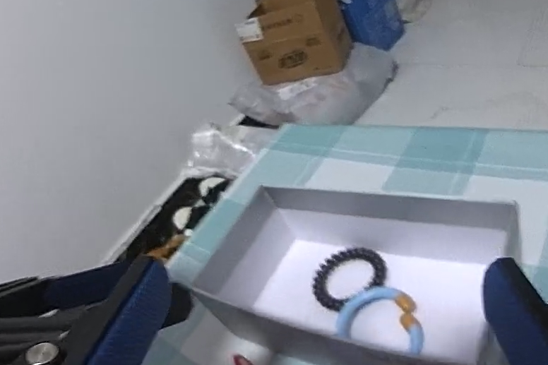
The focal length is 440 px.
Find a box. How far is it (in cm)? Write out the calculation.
Pixel: (294, 34)
Endpoints: (247, 52), (342, 19)
Span in pixels = √((342 − 247)² + (52 − 19)²) = 101 px
True span ≈ 28.3 cm
Distance = focal length × true span / span in pixels = 440 × 28.3 / 101 = 123.3 cm
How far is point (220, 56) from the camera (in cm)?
122.5
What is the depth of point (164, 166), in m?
1.112
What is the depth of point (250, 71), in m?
1.317
